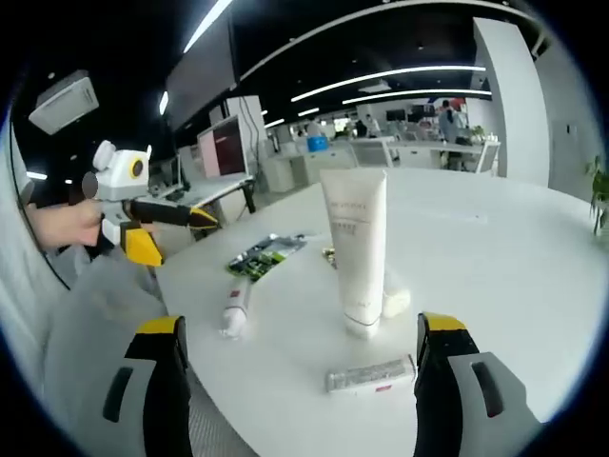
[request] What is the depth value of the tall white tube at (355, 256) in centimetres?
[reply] 16.2 cm
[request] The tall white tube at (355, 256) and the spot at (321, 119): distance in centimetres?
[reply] 551.1 cm
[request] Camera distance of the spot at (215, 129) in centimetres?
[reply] 70.6 cm
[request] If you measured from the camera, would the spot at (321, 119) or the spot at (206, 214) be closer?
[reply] the spot at (206, 214)
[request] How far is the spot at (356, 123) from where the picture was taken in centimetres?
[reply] 462.9 cm
